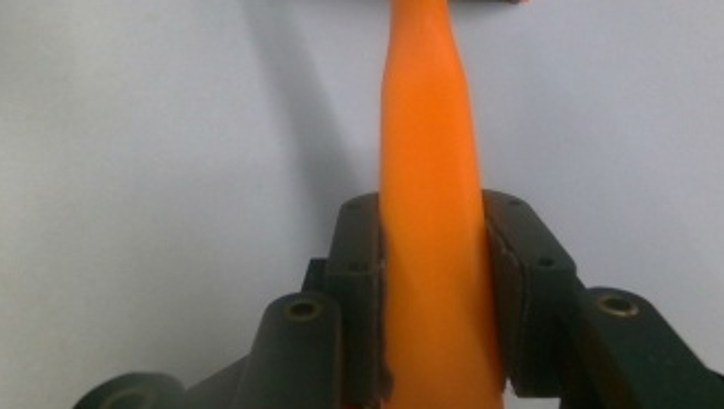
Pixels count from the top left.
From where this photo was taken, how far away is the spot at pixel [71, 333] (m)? 0.14
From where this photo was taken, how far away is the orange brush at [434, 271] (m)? 0.08
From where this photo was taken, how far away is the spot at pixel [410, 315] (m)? 0.08
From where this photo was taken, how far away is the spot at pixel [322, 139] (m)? 0.18
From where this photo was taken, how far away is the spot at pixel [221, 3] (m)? 0.21
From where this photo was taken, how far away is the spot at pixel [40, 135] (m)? 0.17
